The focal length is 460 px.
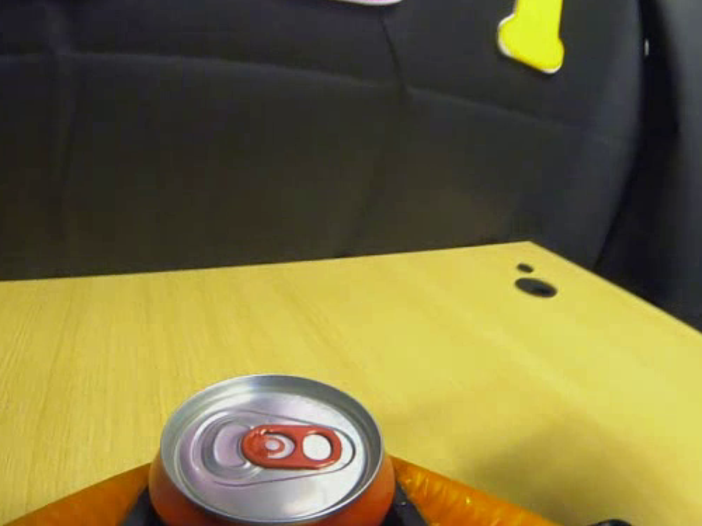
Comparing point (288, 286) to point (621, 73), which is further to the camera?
point (621, 73)

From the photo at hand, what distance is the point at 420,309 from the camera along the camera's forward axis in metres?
0.48

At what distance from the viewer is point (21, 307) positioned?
0.35 meters

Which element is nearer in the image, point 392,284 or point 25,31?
point 25,31

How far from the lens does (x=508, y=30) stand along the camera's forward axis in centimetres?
46.0

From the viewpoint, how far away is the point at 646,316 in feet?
1.76

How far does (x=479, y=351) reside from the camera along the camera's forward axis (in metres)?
0.41

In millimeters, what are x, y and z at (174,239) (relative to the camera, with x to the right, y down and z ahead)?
(-182, -28, 440)

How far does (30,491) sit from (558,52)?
75.6 centimetres

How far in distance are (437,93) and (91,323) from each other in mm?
454

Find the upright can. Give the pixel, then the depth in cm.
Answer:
(273,505), 8.9 cm

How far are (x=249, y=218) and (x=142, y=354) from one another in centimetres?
20.3

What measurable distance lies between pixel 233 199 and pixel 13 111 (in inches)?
9.50

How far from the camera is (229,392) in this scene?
4.54 inches

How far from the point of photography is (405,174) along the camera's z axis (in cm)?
52.1

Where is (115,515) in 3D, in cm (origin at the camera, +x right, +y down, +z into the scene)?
(-5.8, 7.8, 8.9)

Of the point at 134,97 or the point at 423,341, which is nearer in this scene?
the point at 134,97

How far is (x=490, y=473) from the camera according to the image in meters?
0.27
